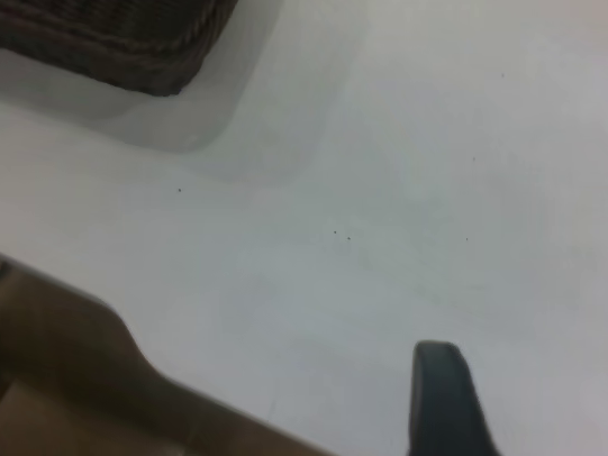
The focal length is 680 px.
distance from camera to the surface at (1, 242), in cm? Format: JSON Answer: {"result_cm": 42.7}
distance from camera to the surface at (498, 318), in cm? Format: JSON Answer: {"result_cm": 43.0}
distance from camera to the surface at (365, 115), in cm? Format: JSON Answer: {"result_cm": 47.9}
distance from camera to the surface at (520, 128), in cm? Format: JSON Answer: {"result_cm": 48.4}
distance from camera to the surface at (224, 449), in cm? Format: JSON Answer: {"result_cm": 121.6}
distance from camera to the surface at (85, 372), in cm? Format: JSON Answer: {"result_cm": 125.4}
